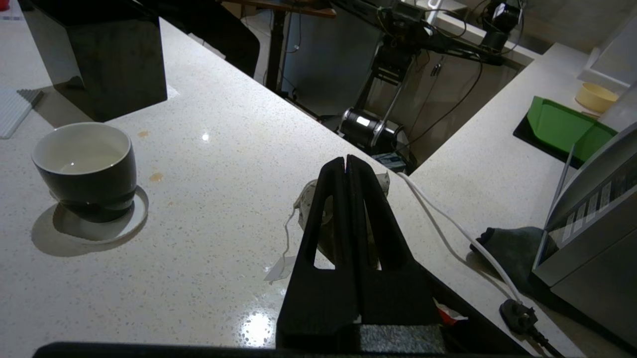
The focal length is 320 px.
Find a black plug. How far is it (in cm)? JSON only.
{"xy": [518, 314], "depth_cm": 39.6}
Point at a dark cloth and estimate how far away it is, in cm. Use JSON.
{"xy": [197, 16], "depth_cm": 138.4}
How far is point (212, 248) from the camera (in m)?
0.401
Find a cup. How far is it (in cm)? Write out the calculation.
Position in the image: (82, 157)
Opposite edges: (66, 126), (121, 215)
Size in the image = √((121 − 66)² + (215 − 126)²) = 105 px
Real size ≈ 11.9 cm
Distance from the camera = focal length × real size ÷ size in the image = 320 × 11.9 ÷ 105 = 36.3 cm
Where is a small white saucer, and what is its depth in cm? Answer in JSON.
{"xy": [89, 232], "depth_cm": 38.1}
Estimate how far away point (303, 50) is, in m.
1.925
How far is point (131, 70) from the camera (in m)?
0.518
